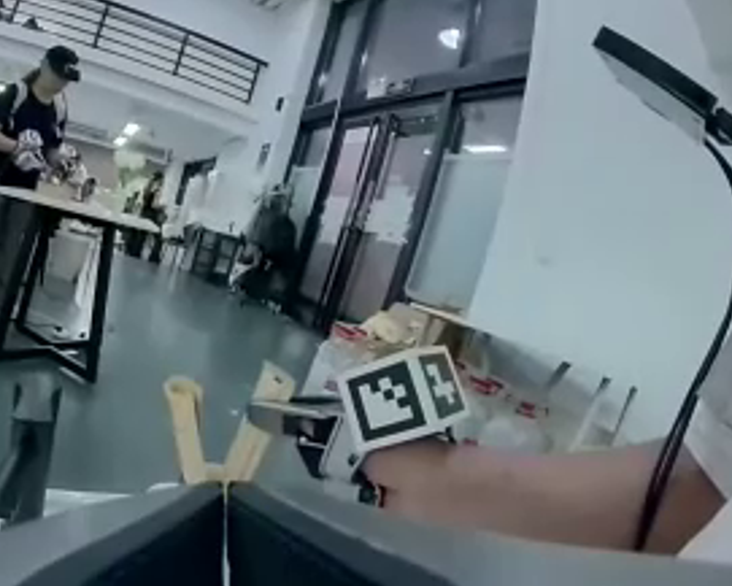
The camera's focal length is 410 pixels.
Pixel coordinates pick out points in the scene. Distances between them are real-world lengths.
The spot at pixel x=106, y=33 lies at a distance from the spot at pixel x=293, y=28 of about 2.76 meters.
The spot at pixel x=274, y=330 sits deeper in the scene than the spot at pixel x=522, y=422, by 1.94 meters.
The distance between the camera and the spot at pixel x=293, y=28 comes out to 5.46 meters.
